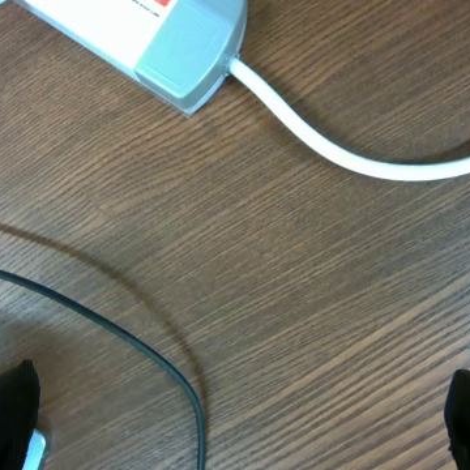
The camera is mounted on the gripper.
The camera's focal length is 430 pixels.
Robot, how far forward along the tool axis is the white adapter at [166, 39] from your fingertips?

14.5 cm

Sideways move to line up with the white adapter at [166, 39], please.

Left: 3.6 cm

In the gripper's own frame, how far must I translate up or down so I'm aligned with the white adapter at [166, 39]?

Up: 7.2 cm

